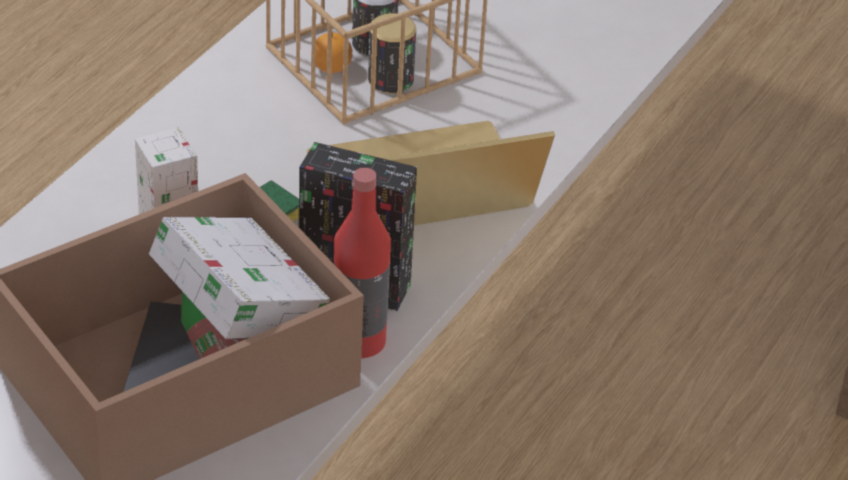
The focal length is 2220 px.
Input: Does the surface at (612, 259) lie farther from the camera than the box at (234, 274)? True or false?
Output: true
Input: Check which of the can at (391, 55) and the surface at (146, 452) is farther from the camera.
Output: can at (391, 55)
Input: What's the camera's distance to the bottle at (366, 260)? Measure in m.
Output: 2.98
